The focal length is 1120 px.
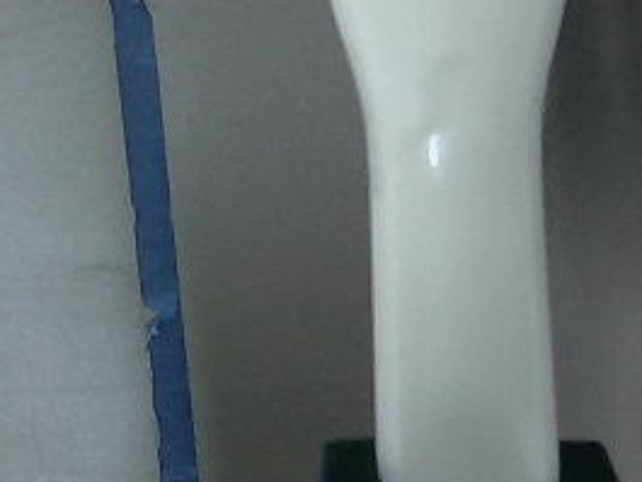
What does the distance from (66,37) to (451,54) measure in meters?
0.160

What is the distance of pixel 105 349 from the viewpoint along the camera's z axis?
304 mm

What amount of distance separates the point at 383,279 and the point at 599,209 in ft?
0.499

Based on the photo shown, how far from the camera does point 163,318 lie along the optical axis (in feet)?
0.987

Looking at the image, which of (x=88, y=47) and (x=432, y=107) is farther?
(x=88, y=47)

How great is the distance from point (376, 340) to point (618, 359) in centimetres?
16.4

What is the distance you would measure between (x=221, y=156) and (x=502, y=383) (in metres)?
0.155

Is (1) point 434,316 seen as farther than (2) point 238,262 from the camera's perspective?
No

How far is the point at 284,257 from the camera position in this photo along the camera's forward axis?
0.295 meters

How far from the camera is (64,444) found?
0.311m

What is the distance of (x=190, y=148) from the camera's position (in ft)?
0.946

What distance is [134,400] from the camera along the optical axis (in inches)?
12.10

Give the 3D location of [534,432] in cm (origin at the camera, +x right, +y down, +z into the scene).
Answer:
(2.8, 2.5, 14.8)

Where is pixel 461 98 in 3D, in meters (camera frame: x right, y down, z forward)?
(0.019, -0.019, 0.146)

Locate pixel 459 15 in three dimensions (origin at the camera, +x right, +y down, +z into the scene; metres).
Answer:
(0.018, -0.030, 0.145)

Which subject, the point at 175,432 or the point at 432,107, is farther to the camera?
the point at 175,432

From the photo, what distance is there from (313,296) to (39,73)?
0.090m

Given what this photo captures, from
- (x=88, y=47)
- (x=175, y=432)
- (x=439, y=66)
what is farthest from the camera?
(x=175, y=432)

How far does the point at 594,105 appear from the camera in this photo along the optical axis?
0.920 ft

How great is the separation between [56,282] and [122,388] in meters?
0.033

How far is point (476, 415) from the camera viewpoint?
0.480 feet

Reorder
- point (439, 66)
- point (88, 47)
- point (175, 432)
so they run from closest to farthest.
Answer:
point (439, 66), point (88, 47), point (175, 432)

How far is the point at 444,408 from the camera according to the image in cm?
14.7
